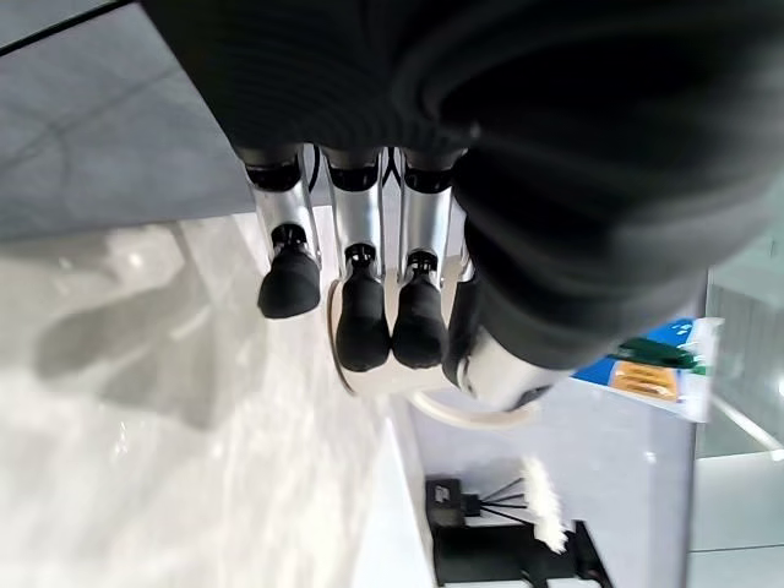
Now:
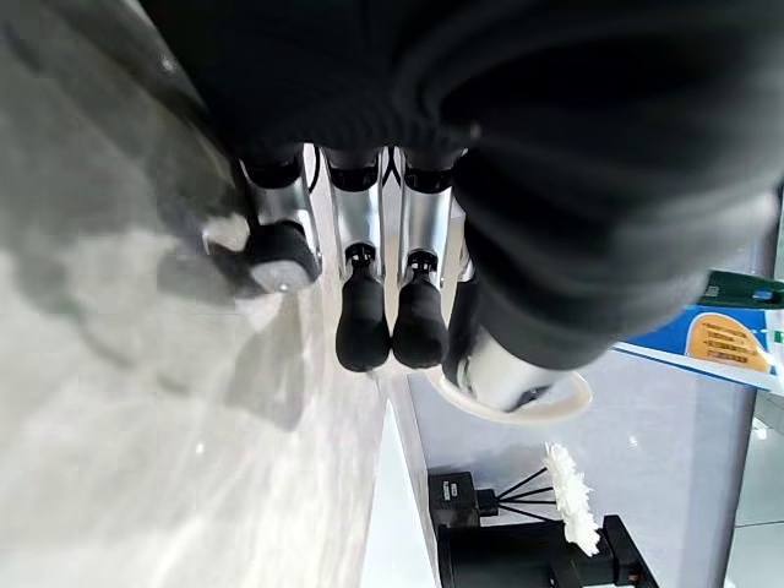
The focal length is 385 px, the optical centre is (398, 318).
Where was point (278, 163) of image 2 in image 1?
on the gripper
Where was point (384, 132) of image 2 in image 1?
on the gripper
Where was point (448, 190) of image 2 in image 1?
on the gripper
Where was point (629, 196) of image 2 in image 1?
on the gripper
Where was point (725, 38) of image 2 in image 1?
on the gripper
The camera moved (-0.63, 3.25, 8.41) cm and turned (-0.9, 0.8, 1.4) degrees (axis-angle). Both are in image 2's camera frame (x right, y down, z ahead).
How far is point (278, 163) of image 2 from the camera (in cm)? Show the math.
Match in image 1: it moves with the camera, so can't triangulate
Depth by eye ≈ 9.7 cm
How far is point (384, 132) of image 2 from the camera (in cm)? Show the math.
Match in image 1: it moves with the camera, so can't triangulate
Depth by eye ≈ 6.9 cm
